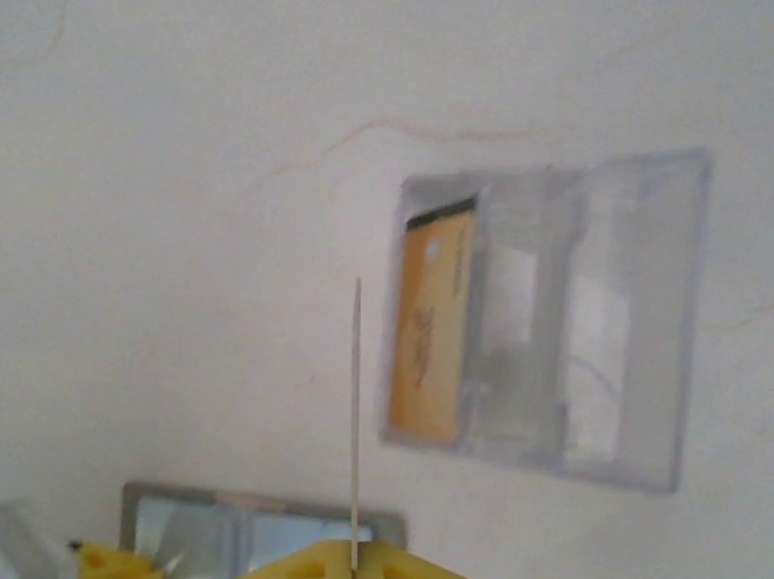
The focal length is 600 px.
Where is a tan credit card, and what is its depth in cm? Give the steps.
Location: (436, 257)
Endpoints: (421, 436), (440, 209)
Apparent size = √((440 − 421)² + (436 − 209)²) = 228 px
Actual size ≈ 9.6 cm
Depth = focal length × actual size / apparent size = 600 × 9.6 / 228 = 25.3 cm
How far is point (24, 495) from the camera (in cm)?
35.9
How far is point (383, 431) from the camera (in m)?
0.27
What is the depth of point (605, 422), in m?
0.24
